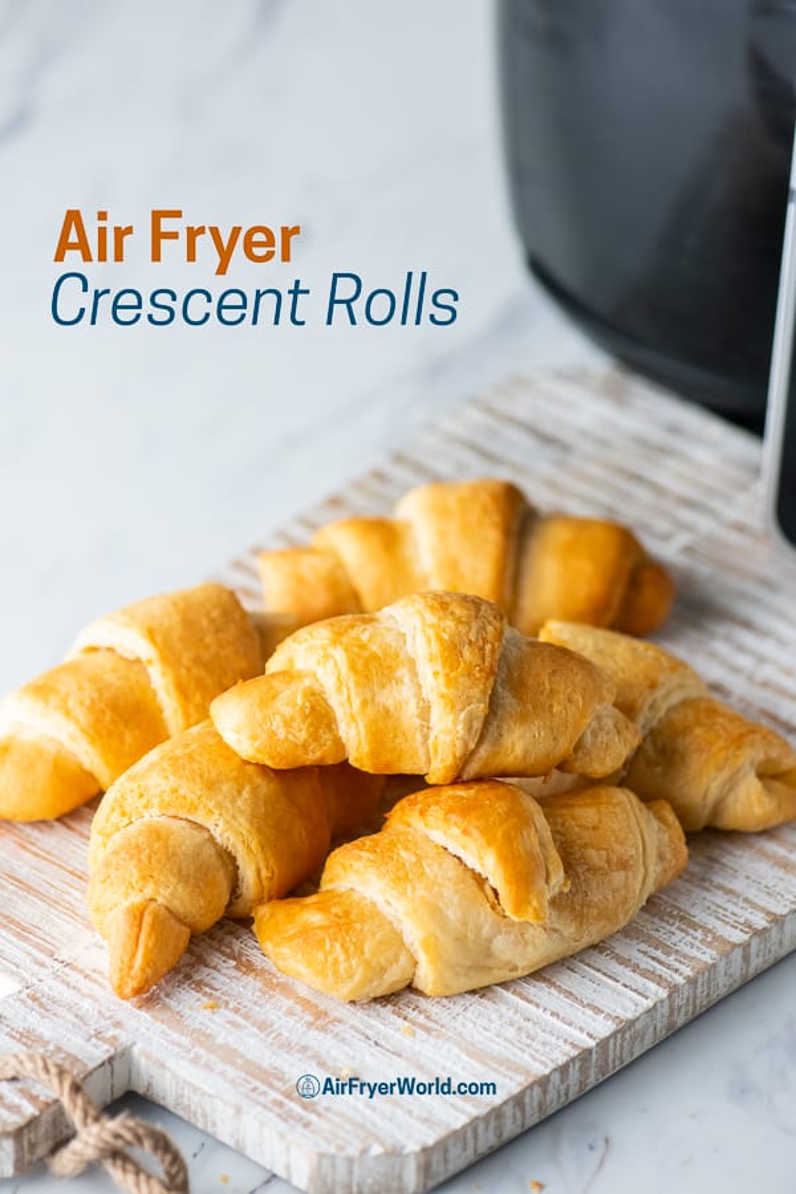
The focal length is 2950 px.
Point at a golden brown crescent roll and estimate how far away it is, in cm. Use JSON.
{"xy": [474, 889], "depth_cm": 76.1}
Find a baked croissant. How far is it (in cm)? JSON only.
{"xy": [426, 697], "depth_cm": 77.5}
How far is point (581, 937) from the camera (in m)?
0.777
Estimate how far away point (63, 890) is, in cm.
81.3
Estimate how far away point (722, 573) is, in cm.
95.8
